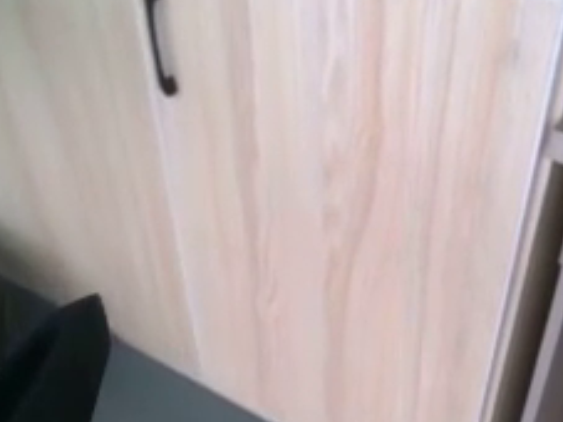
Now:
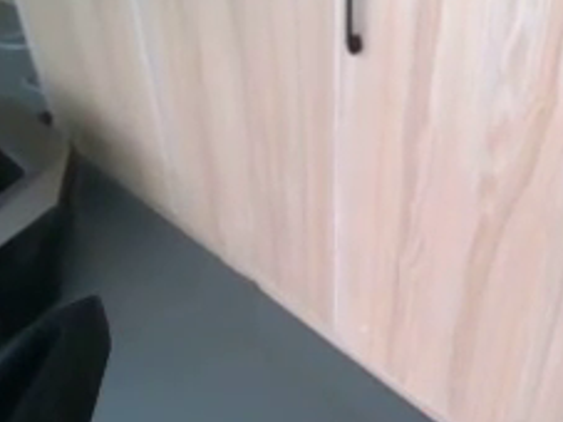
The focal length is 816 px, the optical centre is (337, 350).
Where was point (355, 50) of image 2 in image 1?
[171, 93]
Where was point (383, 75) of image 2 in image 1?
[203, 116]
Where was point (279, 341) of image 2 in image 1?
[148, 394]
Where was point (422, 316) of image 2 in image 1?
[290, 353]
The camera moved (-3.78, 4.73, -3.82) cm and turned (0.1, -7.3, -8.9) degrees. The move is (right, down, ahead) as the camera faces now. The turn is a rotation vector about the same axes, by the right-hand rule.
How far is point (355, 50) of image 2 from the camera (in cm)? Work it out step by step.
Match in image 1: (171, 93)
Lens distortion: small
Corrected for the turn = (171, 93) rotated by (-0.1, 7.3, 8.9) degrees = (317, 84)
Disparity in x = 317 - 355 = -38 px
Pixels from centre = 317 - 337 = -20 px
Depth = (focal length * move right - pixels from centre * move ahead) / disparity = (816 * (-3.78) - (-20) * (-3.82)) / (-38) = (-3084.48 - 76.4) / (-38) = -3160.88 / (-38) = 83.2 cm
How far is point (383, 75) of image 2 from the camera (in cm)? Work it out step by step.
Match in image 1: (203, 116)
Lens distortion: small
Corrected for the turn = (203, 116) rotated by (-0.1, 7.3, 8.9) degrees = (345, 110)
Disparity in x = 345 - 383 = -38 px
Pixels from centre = 345 - 337 = 8 px
Depth = (focal length * move right - pixels from centre * move ahead) / disparity = (816 * (-3.78) - 8 * (-3.82)) / (-38) = (-3084.48 - (-30.56)) / (-38) = -3053.92 / (-38) = 80.4 cm
